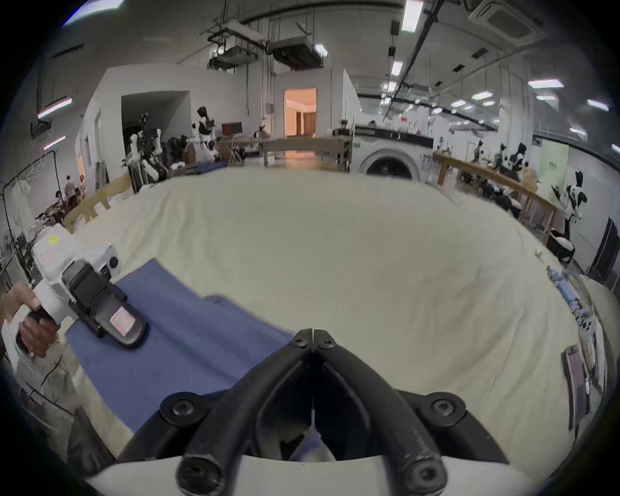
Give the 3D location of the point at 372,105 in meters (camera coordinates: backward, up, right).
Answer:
(-5.891, 5.741, 2.518)

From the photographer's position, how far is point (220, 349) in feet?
0.52

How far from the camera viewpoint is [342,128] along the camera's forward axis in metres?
2.35

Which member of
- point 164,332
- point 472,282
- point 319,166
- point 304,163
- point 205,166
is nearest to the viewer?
point 164,332

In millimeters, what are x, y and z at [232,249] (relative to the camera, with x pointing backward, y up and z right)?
(-303, -3, -131)

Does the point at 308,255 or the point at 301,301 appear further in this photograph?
the point at 308,255

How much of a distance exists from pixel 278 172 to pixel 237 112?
5.90 meters

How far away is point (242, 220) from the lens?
0.40 m

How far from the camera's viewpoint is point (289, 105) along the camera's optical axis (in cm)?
534.8

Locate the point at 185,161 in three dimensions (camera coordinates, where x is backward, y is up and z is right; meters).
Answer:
(-3.790, 2.213, -3.189)

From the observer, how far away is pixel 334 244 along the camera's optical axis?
12.54 inches

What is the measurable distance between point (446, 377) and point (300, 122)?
7.13 m

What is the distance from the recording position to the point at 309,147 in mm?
1421

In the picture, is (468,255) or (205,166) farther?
(205,166)

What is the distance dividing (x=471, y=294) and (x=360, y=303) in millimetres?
187

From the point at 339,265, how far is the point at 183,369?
0.787ft

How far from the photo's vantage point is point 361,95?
18.863 feet

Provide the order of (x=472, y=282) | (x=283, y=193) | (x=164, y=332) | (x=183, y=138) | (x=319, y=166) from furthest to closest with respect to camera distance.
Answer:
1. (x=183, y=138)
2. (x=319, y=166)
3. (x=283, y=193)
4. (x=472, y=282)
5. (x=164, y=332)

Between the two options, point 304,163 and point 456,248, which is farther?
point 304,163

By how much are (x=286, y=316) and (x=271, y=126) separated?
6931 millimetres

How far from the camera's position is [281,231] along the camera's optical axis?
1.174 feet

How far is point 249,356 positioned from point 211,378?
4.6 centimetres

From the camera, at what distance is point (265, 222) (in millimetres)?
388
